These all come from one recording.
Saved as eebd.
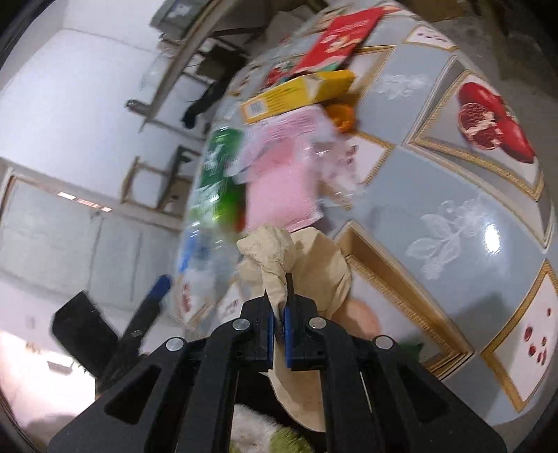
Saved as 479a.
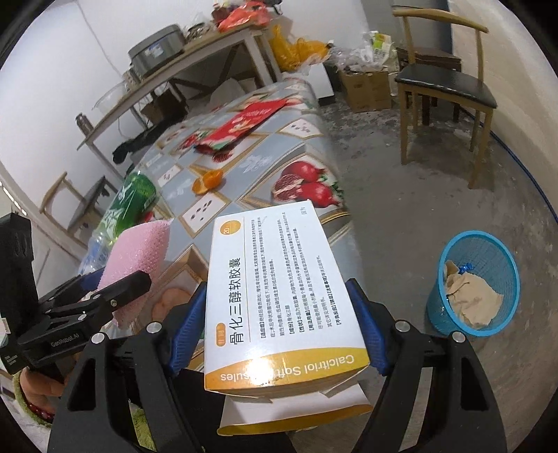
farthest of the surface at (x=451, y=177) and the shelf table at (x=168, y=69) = surface at (x=451, y=177)
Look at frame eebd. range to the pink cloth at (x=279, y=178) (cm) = 19
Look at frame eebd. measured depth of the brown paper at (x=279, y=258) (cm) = 12
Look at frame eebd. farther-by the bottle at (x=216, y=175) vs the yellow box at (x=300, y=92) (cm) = 8
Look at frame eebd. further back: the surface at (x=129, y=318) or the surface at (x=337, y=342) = surface at (x=129, y=318)
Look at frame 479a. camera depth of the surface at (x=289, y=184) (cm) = 24
